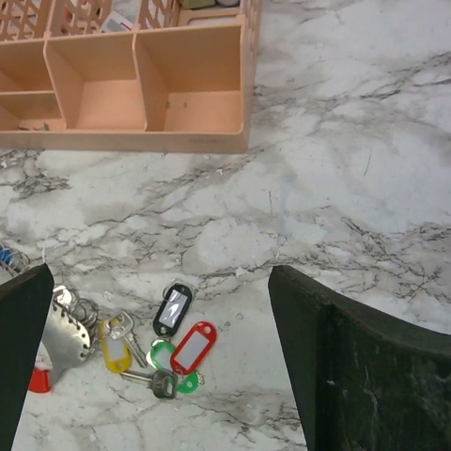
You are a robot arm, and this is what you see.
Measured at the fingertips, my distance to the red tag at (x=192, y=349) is 18.0cm.
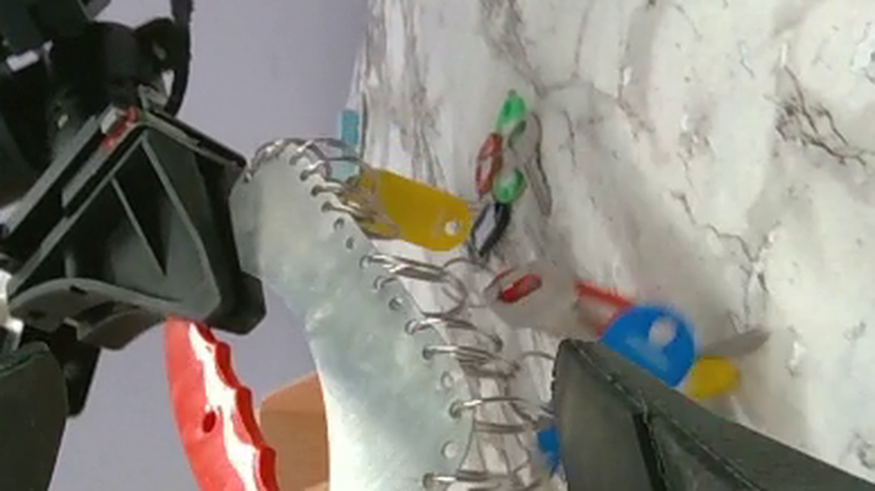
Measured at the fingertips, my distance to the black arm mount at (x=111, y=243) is 19.7cm.
